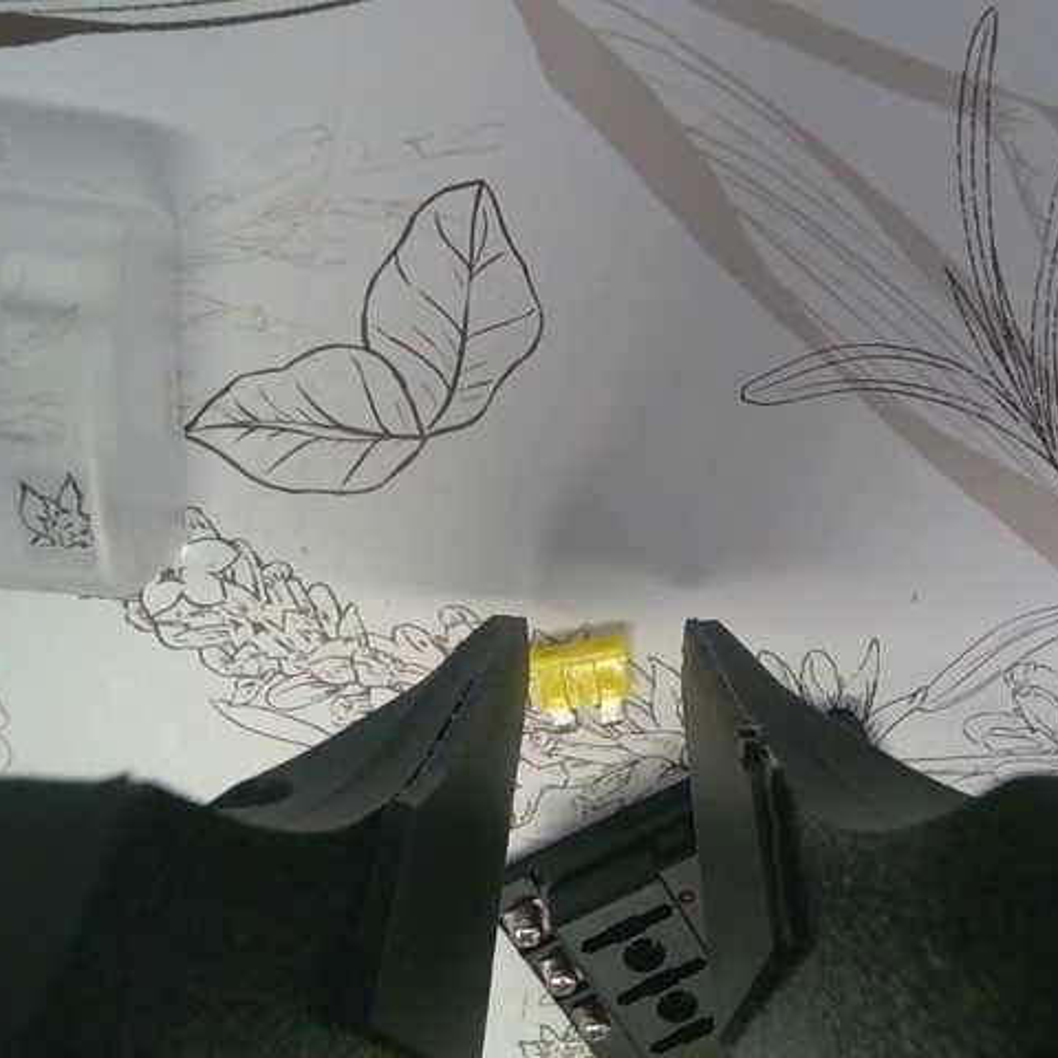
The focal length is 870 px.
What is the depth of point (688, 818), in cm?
16.9
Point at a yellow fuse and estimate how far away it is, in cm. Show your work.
Pixel: (576, 675)
Endpoints: (576, 630), (583, 711)
Size in the image = √((583 − 576)² + (711 − 630)²) = 81 px
Real size ≈ 1.6 cm
Depth = focal length × real size ÷ size in the image = 870 × 1.6 ÷ 81 = 17.2 cm
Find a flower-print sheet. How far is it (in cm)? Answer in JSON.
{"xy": [787, 221], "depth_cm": 14.6}
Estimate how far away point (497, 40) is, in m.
0.133
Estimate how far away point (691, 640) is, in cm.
13.7
